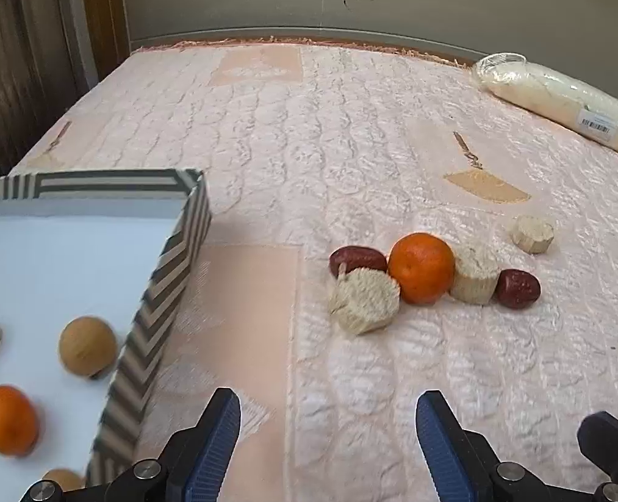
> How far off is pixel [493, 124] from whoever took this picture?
35.1 cm
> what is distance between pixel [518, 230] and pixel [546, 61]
64.2 cm
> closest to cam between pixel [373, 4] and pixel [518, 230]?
Pixel [518, 230]
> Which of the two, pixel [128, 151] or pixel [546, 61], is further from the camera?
Pixel [546, 61]
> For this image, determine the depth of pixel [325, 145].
28.4 cm
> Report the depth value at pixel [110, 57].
57.2 cm
